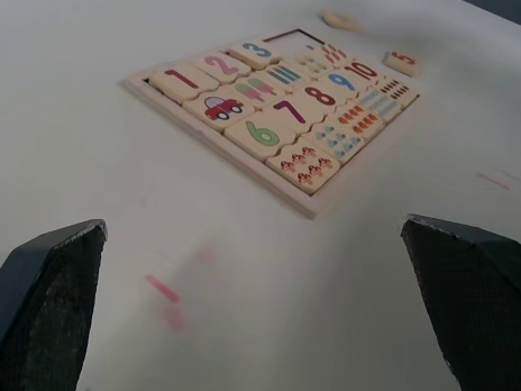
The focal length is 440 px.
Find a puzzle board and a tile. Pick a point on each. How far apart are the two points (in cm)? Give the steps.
Puzzle board: pixel (286, 102), depth ≈ 26.3 cm
Tile: pixel (301, 163), depth ≈ 22.2 cm
Difference in the image plane ≈ 3.8 cm
Depth difference = 26.3 - 22.2 = 4.1 cm
Straight-line distance = sqrt(difference in the image plane^2 + depth difference^2) = sqrt(3.8^2 + 4.1^2) = 5.6 cm
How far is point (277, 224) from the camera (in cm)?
18.9
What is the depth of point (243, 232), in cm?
18.0
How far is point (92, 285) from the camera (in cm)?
9.1
